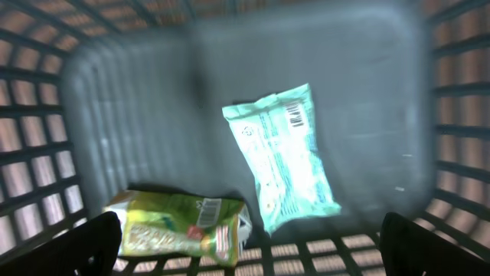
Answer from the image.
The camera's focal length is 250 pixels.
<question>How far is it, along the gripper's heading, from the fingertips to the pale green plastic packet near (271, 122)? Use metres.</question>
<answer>0.153 metres</answer>
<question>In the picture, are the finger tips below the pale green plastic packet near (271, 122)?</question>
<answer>yes</answer>
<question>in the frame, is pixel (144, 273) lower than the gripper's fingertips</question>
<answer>yes</answer>
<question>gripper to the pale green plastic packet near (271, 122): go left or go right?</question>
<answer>right</answer>
